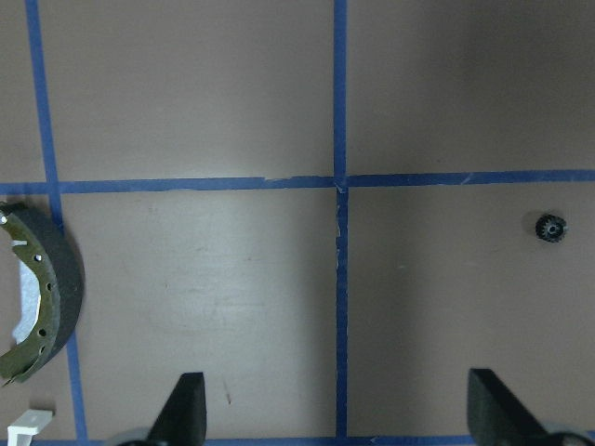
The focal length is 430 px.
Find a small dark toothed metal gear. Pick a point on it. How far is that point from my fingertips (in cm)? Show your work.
Where the fingertips would meet: pixel (333, 379), depth ~ 16.0 cm
Small dark toothed metal gear: pixel (550, 227), depth ~ 35.8 cm
Forward = object depth - fingertip depth = 35.8 - 16.0 = 19.8 cm
Right of the fingertips ~ 19.6 cm
Down from the fingertips ~ -5.5 cm
Distance = sqrt(forward**2 + right**2 + down**2) = sqrt(19.8**2 + 19.6**2 + (-5.5)**2) = 28.4 cm
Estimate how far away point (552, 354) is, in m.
0.384
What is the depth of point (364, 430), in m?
0.399
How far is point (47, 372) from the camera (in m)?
0.391
